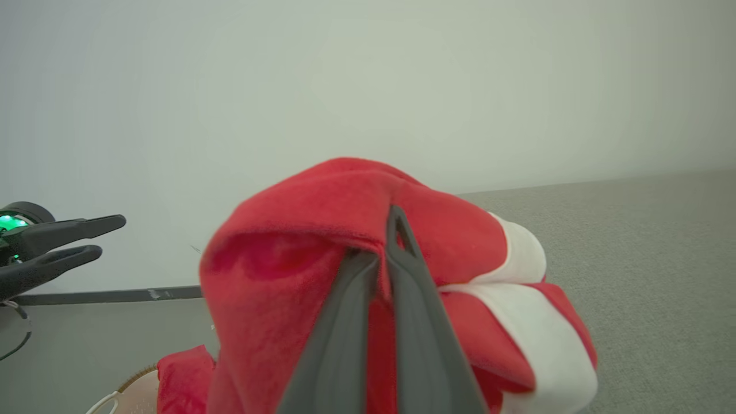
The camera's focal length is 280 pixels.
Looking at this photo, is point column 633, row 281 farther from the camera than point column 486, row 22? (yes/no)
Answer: No.
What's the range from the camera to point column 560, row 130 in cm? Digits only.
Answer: 55.3
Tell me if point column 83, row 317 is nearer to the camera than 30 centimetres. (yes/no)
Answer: No.
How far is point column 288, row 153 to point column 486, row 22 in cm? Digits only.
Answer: 43.7
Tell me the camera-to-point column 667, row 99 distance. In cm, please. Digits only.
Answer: 51.0
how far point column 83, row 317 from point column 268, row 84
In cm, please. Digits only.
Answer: 91.8
